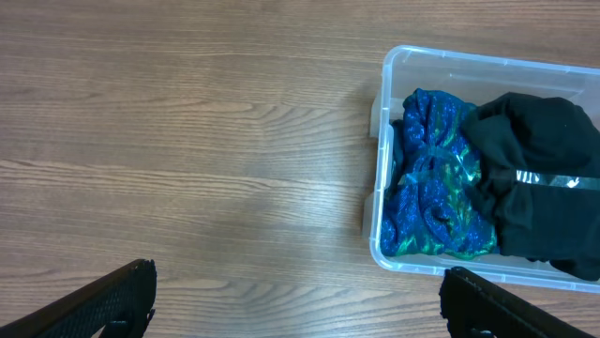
- I'd like the distance from the camera to the surface at (345, 44).
- 530 mm
- how far apart the surface at (327, 176) and the surface at (345, 44)
- 234 mm
- Depth reading at the surface at (60, 273)?
- 461 mm
- Please tell me the depth of the surface at (549, 78) as seen from the camera.
- 405 mm
- What's the range from the camera to the surface at (21, 123)?
- 494 mm
